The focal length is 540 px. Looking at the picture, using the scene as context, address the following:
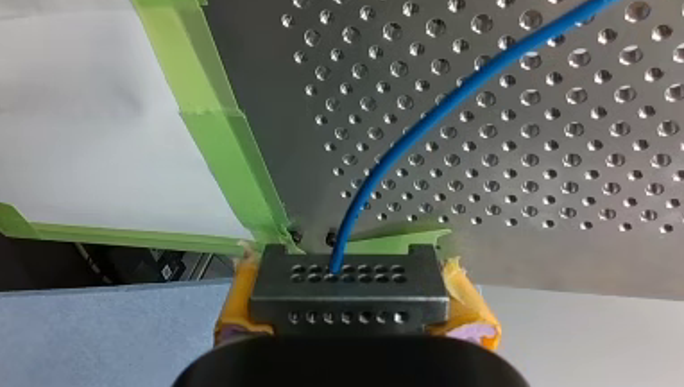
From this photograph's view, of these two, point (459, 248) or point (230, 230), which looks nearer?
point (459, 248)

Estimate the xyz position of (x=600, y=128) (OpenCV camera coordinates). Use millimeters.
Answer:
(125, -31, 262)

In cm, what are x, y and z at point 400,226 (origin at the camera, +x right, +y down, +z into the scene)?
(3.9, 2.2, 35.7)

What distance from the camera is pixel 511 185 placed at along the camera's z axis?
30.4 cm

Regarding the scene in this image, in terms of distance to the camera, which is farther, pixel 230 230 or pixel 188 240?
pixel 188 240

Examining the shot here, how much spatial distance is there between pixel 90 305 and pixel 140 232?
0.08m

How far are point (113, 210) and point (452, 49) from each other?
0.32m

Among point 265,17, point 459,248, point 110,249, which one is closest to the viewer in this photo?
point 265,17

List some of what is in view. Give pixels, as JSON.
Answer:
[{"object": "blue cable", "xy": [459, 90]}]

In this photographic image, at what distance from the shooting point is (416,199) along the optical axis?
1.094ft

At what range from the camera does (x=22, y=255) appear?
74.5 cm

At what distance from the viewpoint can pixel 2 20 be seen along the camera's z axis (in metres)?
0.33

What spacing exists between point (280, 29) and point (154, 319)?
11.96 inches

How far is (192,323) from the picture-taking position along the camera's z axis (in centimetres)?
46.4

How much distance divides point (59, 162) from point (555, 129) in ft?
1.17

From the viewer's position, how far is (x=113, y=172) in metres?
0.41

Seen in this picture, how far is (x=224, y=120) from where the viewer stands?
0.33 meters

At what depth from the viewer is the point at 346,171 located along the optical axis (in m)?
0.33
